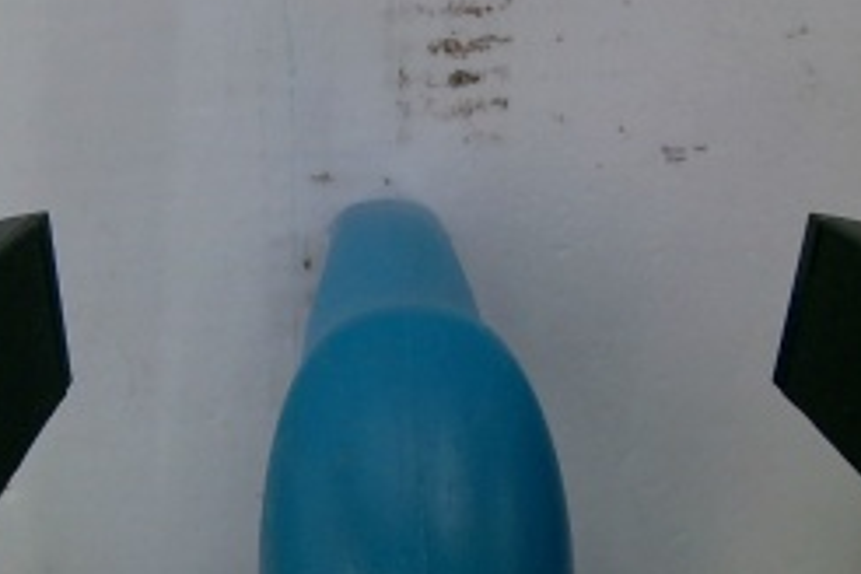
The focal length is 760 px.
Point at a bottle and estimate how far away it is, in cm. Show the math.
Location: (414, 449)
Edges: (278, 421), (544, 421)
Apparent span = 544 - 278 = 266 px
True span: about 4.4 cm
Depth = focal length * true span / apparent span = 760 * 4.4 / 266 = 12.6 cm
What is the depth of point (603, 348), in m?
0.281
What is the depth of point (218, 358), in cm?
28.2
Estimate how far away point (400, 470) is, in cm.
11.4
